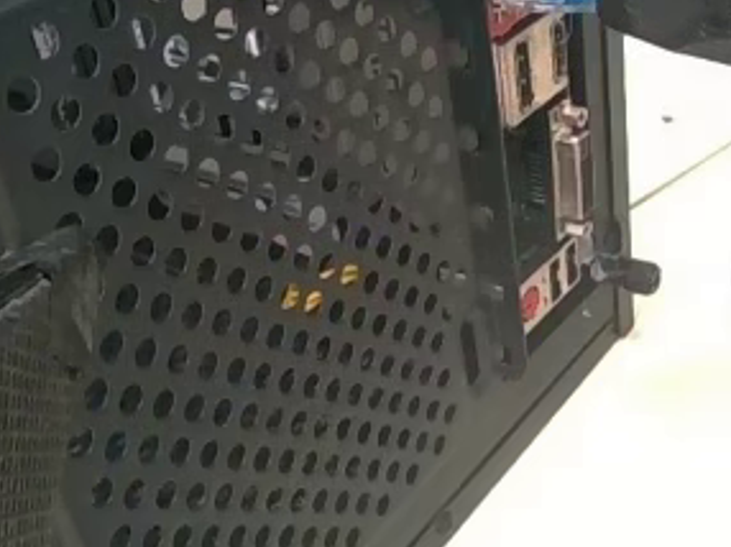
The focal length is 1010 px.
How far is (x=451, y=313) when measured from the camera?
23.2 centimetres

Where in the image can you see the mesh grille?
(261, 233)

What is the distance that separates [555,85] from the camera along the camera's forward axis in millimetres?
246

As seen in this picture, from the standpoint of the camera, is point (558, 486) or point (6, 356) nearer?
point (6, 356)

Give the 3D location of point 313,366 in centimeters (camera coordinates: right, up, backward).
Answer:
(-1.0, -1.8, -19.8)

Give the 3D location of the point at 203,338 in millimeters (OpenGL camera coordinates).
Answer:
(-28, -11, -173)

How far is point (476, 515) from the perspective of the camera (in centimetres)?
26.5

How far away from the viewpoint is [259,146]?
17.1 centimetres

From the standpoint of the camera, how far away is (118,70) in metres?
0.146

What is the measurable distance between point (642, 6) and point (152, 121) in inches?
3.78

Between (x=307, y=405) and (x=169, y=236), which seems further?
(x=307, y=405)

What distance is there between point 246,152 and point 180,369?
0.125 ft

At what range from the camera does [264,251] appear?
180 millimetres

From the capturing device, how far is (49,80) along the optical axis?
0.444ft

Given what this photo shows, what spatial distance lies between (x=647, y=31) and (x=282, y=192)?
76mm

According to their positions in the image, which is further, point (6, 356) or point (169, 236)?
point (169, 236)

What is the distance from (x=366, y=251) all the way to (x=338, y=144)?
0.081ft

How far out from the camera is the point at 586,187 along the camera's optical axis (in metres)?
0.269
